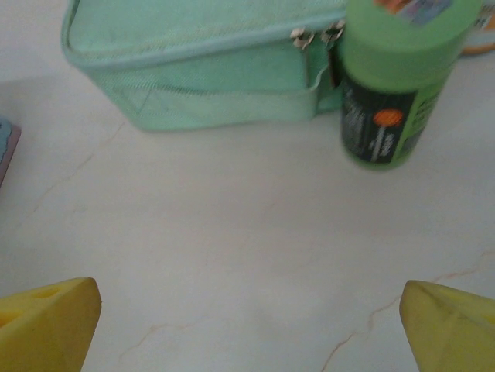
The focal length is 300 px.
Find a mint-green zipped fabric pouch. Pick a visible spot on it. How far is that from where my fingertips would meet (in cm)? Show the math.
Where the fingertips would meet: pixel (250, 295), depth ~ 9.4 cm
Mint-green zipped fabric pouch: pixel (202, 70), depth ~ 19.0 cm
Forward = object depth - fingertip depth = 19.0 - 9.4 = 9.6 cm
Right of the fingertips ~ -2.9 cm
Down from the fingertips ~ -10.6 cm
Total distance = sqrt(forward**2 + right**2 + down**2) = sqrt(9.6**2 + (-2.9)**2 + (-10.6)**2) = 14.6 cm
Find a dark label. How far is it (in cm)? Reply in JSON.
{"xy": [387, 101], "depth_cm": 14.2}
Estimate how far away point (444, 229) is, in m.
0.18
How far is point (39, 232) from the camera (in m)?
0.26
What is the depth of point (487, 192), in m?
0.18
